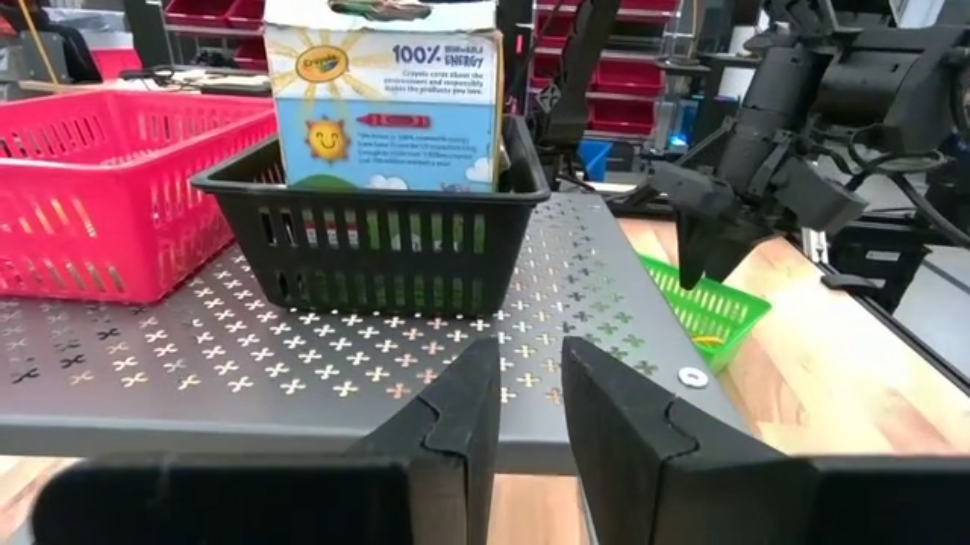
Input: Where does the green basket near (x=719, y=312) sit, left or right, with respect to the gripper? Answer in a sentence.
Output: In the photo, the green basket near (x=719, y=312) is found to the right of the gripper.
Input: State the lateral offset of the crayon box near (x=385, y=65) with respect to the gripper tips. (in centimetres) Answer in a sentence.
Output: The arm's lateral step to align the jaws with the crayon box near (x=385, y=65) is 4.2 cm left.
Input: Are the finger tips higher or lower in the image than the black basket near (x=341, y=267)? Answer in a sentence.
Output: The finger tips are lower in the image.
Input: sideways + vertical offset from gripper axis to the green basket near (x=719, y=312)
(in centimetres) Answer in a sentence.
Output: The sideways and vertical offset from the gripper's axis to the green basket near (x=719, y=312) is 20.3 cm right and 13.2 cm down.
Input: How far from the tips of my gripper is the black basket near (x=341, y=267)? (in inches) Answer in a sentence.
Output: From the fingertips, the distance to the black basket near (x=341, y=267) comes to 3.6 in.
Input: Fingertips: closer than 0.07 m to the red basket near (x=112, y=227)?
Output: No.
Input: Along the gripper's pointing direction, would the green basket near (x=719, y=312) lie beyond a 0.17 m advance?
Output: Yes.
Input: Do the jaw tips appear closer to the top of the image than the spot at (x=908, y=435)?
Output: Yes.
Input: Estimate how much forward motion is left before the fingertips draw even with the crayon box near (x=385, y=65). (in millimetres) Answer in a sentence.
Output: The fingertips would draw level with the crayon box near (x=385, y=65) after a forward move of 66 mm.
